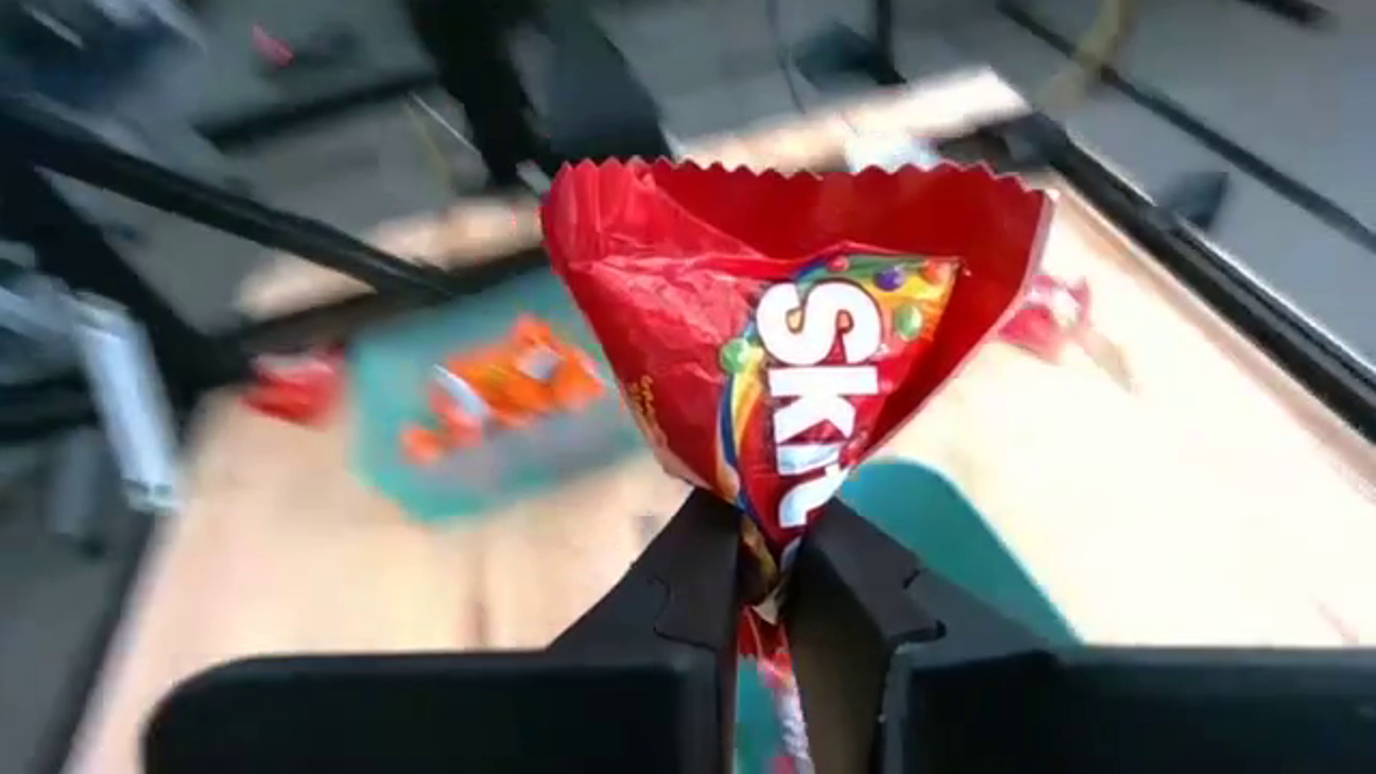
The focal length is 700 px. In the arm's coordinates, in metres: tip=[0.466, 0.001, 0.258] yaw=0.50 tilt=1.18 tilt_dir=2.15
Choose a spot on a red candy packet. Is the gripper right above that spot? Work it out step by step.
Red candy packet: pixel (796, 323)
Spot straight below the gripper: (769, 505)
Offset right in the picture ~ 0.007 m
Offset up in the picture ~ 0.006 m
Picture right, in the arm's axes = (cos(yaw), sin(yaw)) = (cos(0.50), sin(0.50)) = (0.878, 0.479)
Picture up, in the arm's axes = (-sin(yaw), cos(yaw)) = (-0.479, 0.878)
Move = offset right * picture right + offset up * picture up = 0.007 * (0.878, 0.479) + 0.006 * (-0.479, 0.878) = (0.003, 0.009) m
New position = tip + move = (0.466, 0.001) + (0.003, 0.009) = (0.469, 0.010) m
Distance to move = sqrt(0.003**2 + 0.009**2) = 0.009 m
Lined up (within 0.02 m)? 0.009 < 0.02, so yes
